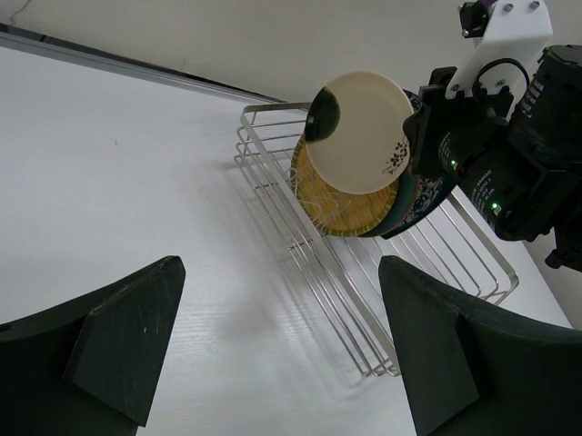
How far is pixel (27, 78) from where the picture was taken? Reply in plain English. Pixel (27, 78) is at a depth of 48.9 cm.
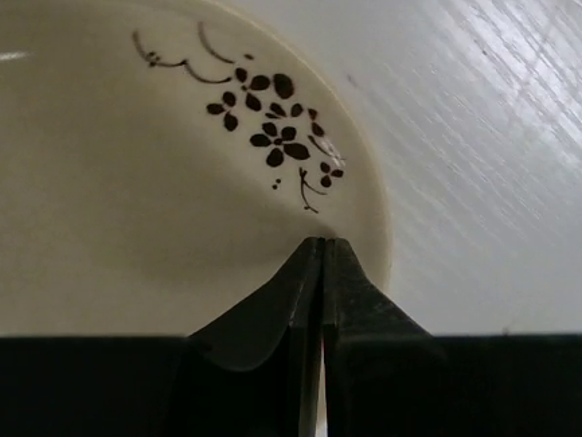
How far is pixel (86, 113) from where the picture was taken? Reply in plain English. Pixel (86, 113) is at a depth of 13.6 cm.
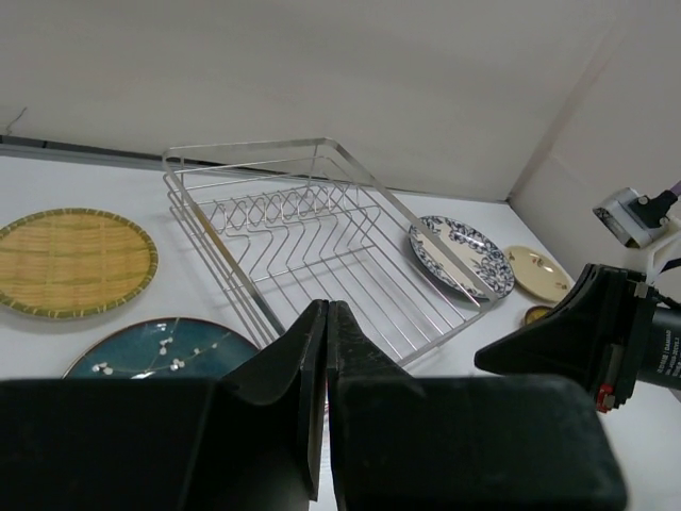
How far is pixel (146, 20) from where the picture was taken? Reply in plain English. Pixel (146, 20) is at a depth of 57.0 cm.
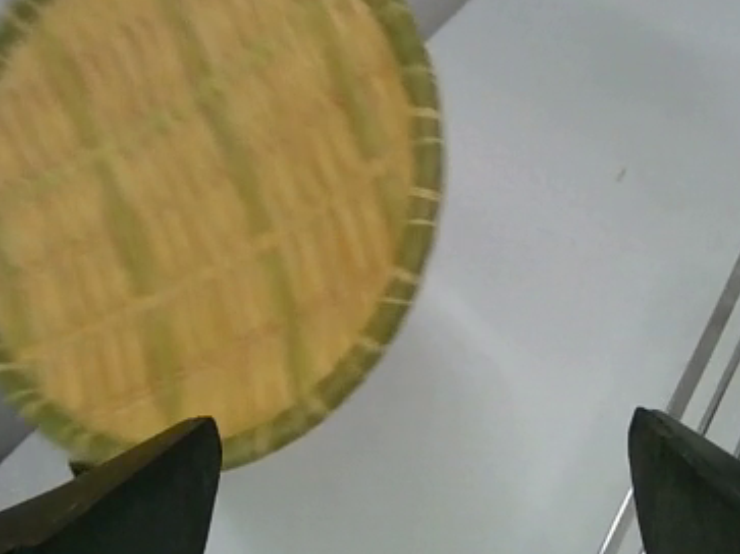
How far is pixel (107, 237) from where the picture was taken? Reply in plain English. Pixel (107, 237) is at a depth of 25.9 cm.
